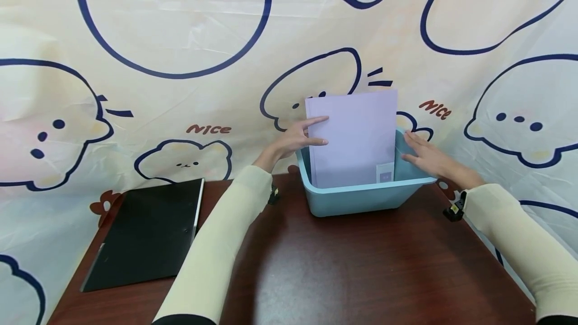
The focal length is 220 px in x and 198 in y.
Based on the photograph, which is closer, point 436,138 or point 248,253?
point 248,253

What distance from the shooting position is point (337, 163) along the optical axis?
0.607m

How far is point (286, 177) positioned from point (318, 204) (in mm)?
182

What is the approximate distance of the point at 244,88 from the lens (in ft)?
1.472

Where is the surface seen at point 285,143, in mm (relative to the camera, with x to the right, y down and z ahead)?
(-20, -47, 474)

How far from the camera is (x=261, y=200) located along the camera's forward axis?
0.411 m

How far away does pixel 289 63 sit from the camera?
0.435 meters

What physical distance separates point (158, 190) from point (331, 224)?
0.532m

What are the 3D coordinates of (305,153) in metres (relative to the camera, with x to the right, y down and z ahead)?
(0.030, -0.030, 0.578)

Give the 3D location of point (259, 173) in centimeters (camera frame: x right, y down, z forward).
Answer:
(-6.8, 2.4, 42.1)

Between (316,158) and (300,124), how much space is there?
0.123 metres

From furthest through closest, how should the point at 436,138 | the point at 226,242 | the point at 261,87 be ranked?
the point at 436,138, the point at 261,87, the point at 226,242

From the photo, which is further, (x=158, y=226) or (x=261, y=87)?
(x=158, y=226)

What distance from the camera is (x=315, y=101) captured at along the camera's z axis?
0.567m

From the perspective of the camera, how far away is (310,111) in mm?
553

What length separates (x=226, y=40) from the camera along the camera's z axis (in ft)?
1.227

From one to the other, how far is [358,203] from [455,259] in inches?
10.28

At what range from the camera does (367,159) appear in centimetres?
61.5

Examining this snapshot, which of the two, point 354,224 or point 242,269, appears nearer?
point 242,269

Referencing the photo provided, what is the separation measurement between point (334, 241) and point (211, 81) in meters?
0.498

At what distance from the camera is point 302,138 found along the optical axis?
1.606 ft

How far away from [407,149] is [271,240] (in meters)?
0.448

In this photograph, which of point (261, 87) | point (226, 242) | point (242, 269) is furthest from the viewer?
point (242, 269)
